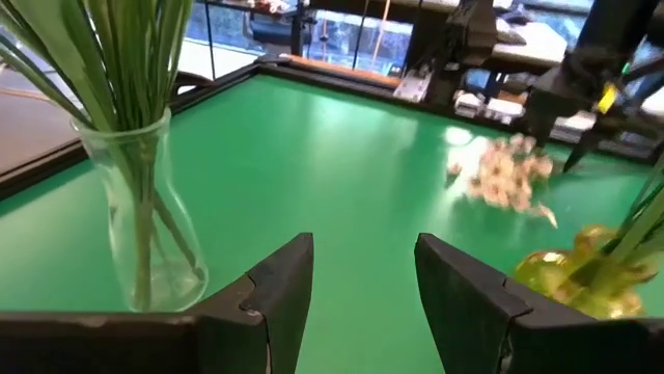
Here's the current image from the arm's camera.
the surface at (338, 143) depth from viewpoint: 20.0 inches.
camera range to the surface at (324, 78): 27.1 inches.
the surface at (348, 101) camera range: 25.4 inches.
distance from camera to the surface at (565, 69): 15.2 inches.
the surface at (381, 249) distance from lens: 13.3 inches.
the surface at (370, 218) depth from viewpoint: 14.8 inches.
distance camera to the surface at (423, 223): 14.9 inches.
